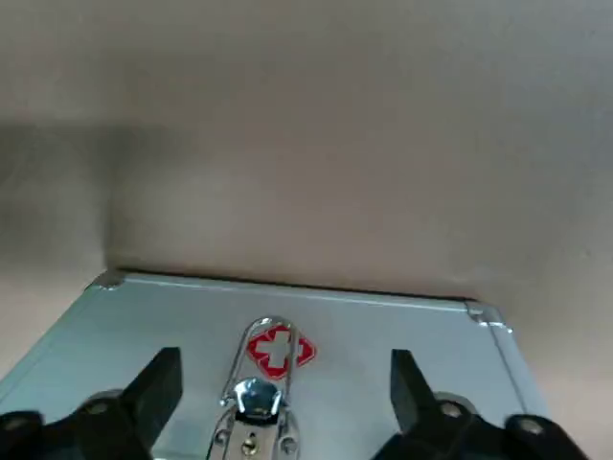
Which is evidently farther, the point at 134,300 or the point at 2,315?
the point at 2,315

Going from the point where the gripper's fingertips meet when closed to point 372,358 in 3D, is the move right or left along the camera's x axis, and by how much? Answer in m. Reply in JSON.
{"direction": "right", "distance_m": 0.039}

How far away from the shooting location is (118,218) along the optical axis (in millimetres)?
218

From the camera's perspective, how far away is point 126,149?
0.194m

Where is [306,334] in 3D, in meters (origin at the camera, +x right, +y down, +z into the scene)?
(-0.001, 0.051, 0.192)

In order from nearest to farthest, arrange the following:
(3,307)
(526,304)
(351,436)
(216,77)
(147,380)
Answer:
(147,380) → (351,436) → (216,77) → (526,304) → (3,307)

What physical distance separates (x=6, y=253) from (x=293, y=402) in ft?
0.714

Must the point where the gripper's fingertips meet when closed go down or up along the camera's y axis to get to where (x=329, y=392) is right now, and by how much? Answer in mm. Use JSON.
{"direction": "down", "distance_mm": 19}

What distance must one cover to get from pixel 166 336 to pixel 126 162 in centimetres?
9.4

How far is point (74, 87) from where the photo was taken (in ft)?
0.588

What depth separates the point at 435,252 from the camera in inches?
8.23

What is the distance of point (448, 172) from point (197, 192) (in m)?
0.132

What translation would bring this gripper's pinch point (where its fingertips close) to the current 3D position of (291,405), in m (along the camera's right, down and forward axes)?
(0.001, 0.022, 0.001)

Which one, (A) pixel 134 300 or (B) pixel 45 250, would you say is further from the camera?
(B) pixel 45 250

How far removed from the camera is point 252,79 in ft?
0.555

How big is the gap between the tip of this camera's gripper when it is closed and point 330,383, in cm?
2.7

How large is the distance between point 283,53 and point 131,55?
70 mm

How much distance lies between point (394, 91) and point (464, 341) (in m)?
0.129

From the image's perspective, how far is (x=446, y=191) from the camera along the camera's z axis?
18.9 centimetres

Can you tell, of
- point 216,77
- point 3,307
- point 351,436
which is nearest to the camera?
point 351,436

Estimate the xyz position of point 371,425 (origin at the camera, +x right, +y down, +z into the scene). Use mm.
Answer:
(26, 78, 151)

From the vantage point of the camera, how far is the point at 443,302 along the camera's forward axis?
0.217 m

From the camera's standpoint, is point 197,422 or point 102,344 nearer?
point 197,422

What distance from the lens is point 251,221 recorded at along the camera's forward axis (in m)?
0.210

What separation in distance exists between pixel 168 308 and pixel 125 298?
27 mm

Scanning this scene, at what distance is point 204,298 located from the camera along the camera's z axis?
0.697 ft

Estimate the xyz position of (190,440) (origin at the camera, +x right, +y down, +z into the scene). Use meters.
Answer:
(-0.046, 0.080, 0.144)
